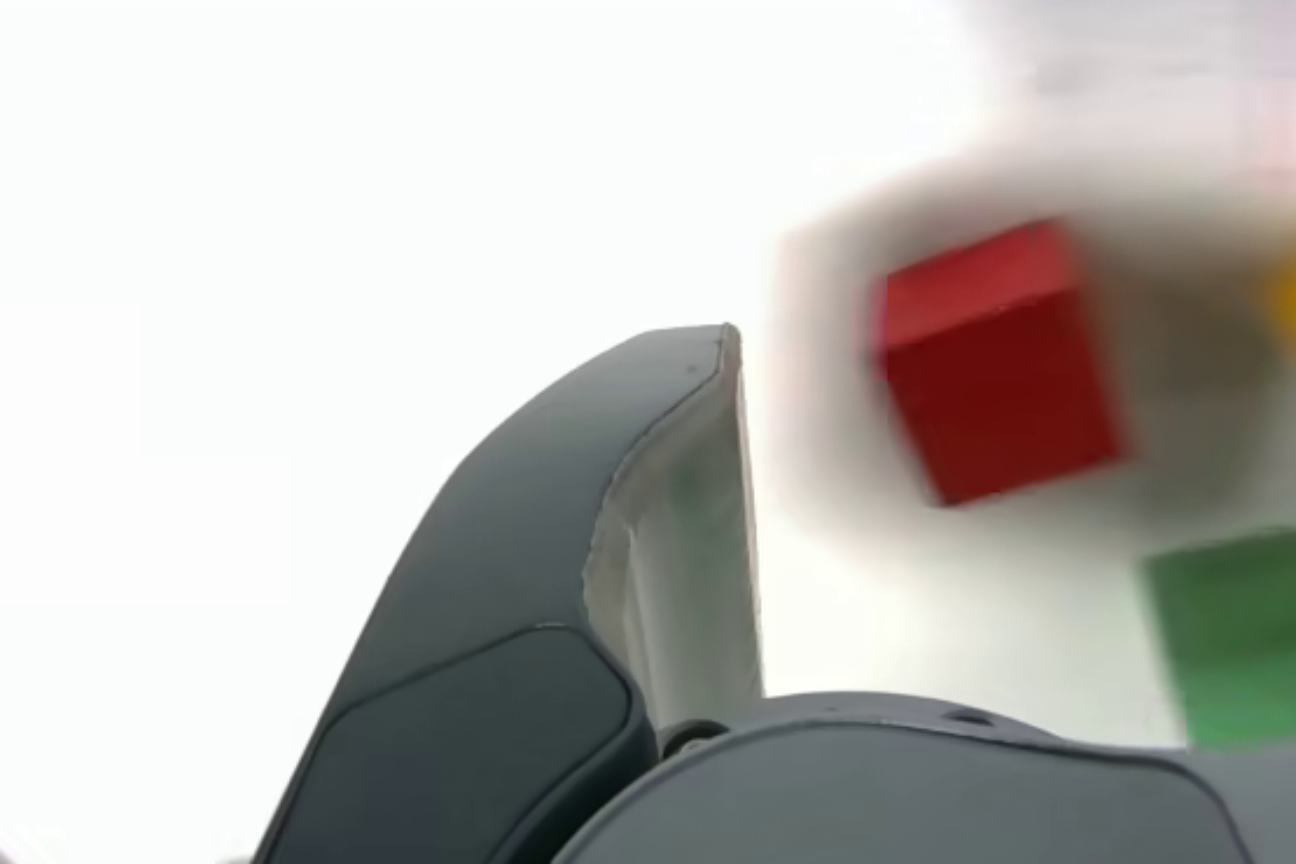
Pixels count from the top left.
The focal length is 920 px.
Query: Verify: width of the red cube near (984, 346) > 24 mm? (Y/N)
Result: Y
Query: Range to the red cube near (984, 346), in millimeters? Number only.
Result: 173
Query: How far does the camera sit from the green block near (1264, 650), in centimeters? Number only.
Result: 19.5
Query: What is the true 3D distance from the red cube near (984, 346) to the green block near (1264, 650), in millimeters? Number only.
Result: 95
